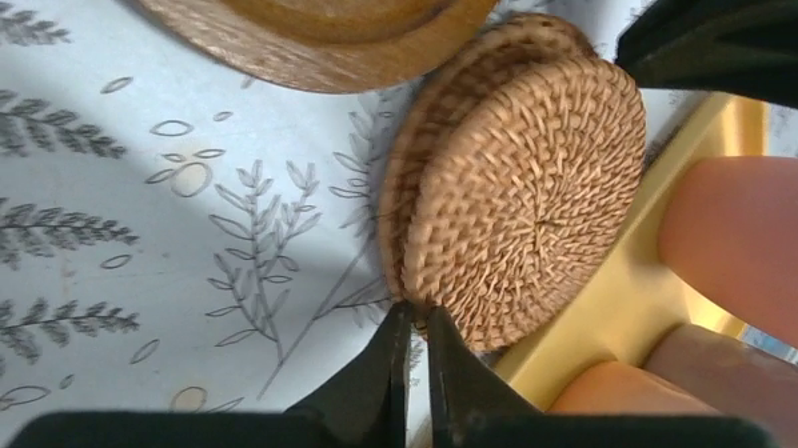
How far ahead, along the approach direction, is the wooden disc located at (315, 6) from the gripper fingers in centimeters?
2.0cm
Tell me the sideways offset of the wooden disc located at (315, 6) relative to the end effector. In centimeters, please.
left by 1.9cm
